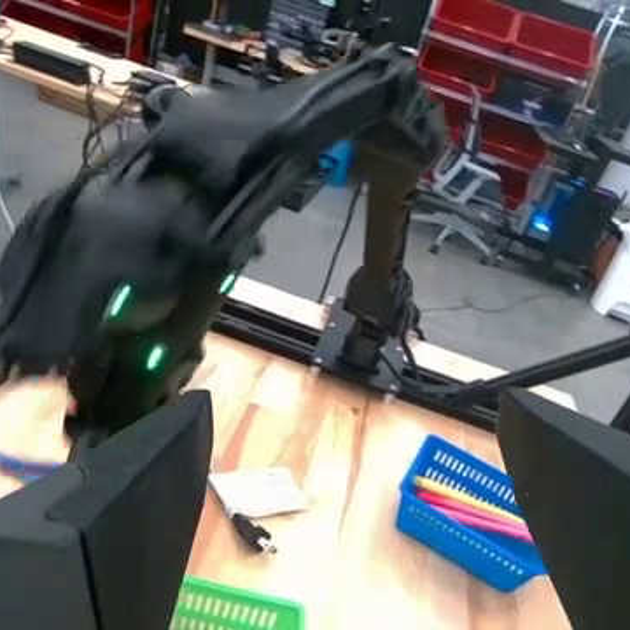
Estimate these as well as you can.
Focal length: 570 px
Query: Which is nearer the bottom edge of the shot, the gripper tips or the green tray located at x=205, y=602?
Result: the green tray located at x=205, y=602
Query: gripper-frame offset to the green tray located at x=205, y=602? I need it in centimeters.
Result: 8.8 centimeters left, 28.5 centimeters down and 22.5 centimeters forward
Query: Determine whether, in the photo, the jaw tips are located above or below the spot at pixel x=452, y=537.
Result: above
